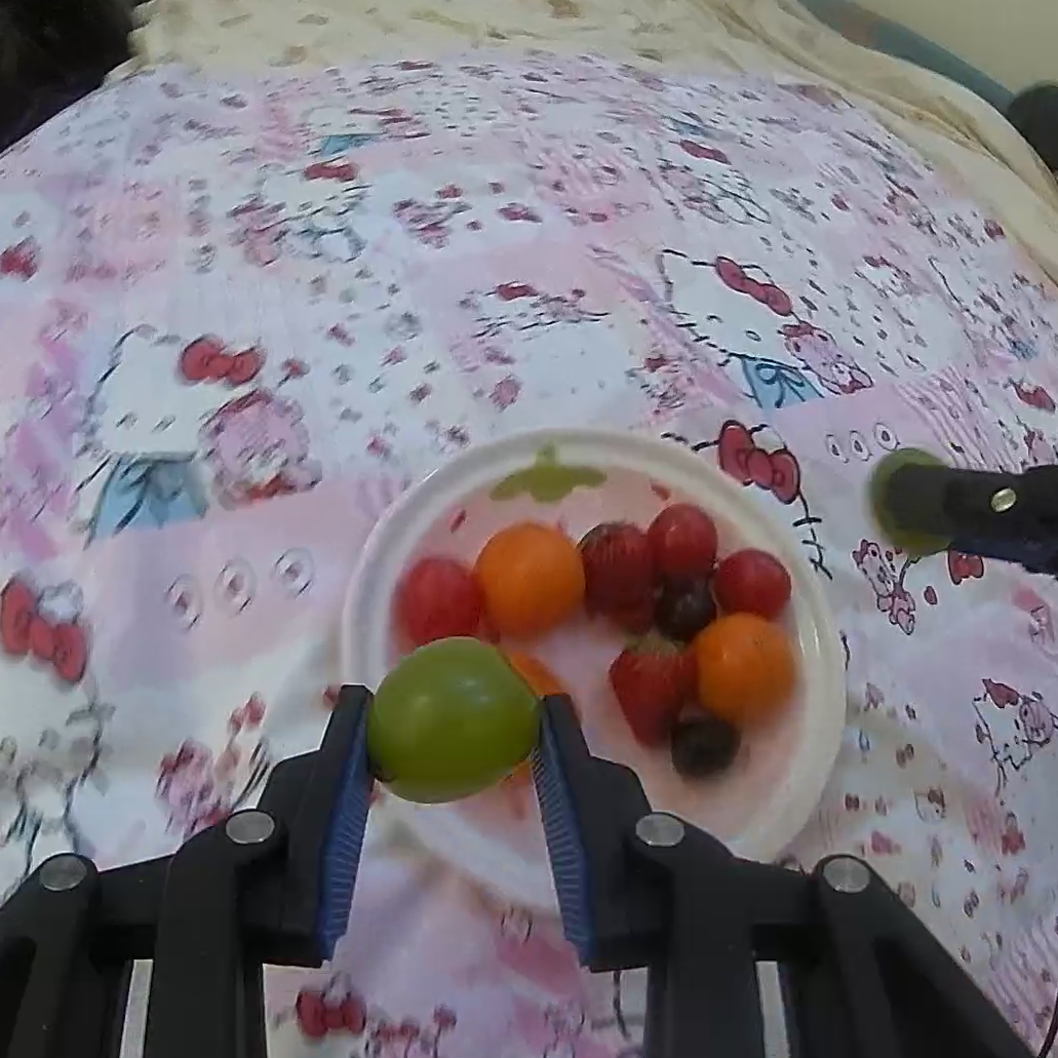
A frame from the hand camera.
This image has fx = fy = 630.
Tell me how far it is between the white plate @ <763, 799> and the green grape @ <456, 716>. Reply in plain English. About 16.6 cm.
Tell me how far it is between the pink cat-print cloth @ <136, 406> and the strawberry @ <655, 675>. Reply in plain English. About 25.5 cm.
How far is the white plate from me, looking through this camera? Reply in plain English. Its depth is about 20.4 cm.
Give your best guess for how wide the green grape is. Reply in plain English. It's about 3.2 cm across.
